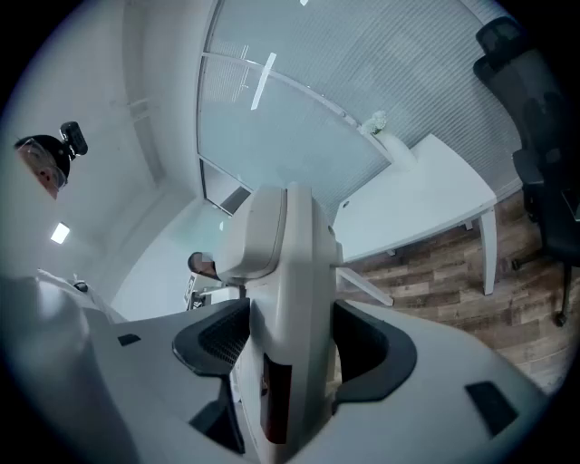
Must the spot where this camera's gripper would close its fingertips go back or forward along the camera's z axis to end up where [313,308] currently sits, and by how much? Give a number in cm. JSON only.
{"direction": "back", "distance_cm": 3.4}

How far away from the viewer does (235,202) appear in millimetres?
2267

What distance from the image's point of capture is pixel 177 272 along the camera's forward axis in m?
1.401

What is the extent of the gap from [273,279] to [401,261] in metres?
1.373

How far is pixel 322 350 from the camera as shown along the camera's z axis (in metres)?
0.071

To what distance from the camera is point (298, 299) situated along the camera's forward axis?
7.2 cm

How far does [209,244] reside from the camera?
5.777 ft

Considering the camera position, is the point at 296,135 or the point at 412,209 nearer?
the point at 412,209

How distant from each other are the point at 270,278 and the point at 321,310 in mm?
39

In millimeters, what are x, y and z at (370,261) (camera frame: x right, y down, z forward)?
(859, 323, 1345)

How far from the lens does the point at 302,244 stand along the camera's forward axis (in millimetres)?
81

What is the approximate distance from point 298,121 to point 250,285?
3.219 ft

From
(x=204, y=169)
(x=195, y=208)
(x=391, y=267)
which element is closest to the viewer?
(x=391, y=267)

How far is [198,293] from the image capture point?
20.9 centimetres

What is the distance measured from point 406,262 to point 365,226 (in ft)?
2.616

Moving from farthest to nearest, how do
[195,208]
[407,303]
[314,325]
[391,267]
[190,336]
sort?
1. [195,208]
2. [391,267]
3. [407,303]
4. [314,325]
5. [190,336]

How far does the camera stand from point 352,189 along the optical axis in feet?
3.086

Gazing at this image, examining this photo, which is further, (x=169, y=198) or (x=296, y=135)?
(x=169, y=198)

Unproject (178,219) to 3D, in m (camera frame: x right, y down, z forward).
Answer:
(-1.615, -0.172, 1.654)

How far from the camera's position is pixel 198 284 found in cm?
21.9

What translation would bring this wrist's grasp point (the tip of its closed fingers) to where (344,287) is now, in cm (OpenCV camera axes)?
(61.6, 58.1, 131.8)

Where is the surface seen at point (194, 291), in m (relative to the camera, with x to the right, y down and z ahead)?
(-0.176, 0.109, 0.208)

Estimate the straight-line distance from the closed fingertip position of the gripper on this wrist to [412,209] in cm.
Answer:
51.8

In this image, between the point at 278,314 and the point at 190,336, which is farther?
the point at 278,314

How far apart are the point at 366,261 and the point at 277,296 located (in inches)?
62.90

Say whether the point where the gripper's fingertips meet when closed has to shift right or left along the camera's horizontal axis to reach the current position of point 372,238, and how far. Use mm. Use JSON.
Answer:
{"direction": "right", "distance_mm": 332}

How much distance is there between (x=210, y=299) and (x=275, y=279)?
18.6 cm
